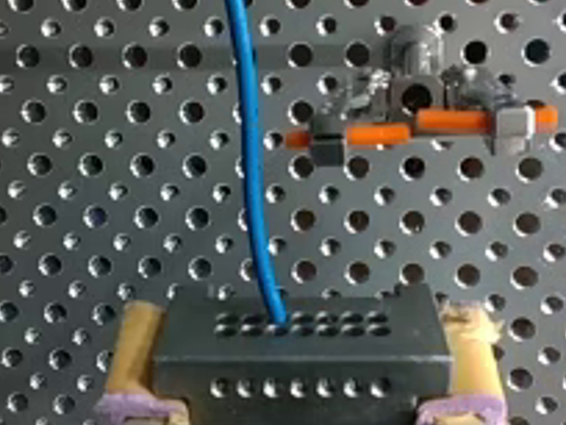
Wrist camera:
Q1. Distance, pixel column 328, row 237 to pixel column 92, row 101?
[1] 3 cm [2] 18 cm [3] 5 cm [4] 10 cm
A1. 4

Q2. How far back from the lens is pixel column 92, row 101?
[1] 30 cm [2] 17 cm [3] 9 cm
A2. 1

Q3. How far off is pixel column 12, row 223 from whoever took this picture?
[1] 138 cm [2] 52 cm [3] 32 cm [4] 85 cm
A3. 3

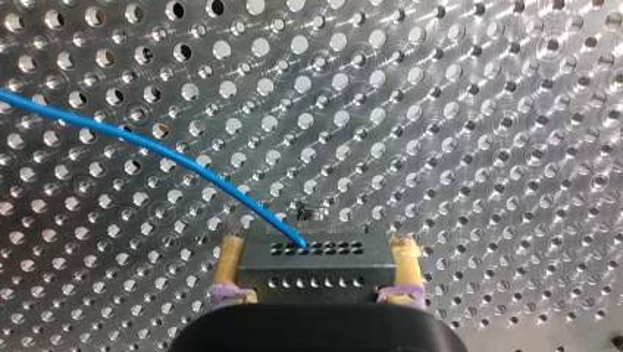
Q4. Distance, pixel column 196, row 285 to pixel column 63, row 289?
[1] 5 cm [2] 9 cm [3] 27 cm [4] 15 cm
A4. 2

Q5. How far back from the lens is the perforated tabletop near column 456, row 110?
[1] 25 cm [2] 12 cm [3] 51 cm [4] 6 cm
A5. 1

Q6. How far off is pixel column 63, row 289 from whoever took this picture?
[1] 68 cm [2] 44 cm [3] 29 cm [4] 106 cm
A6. 3

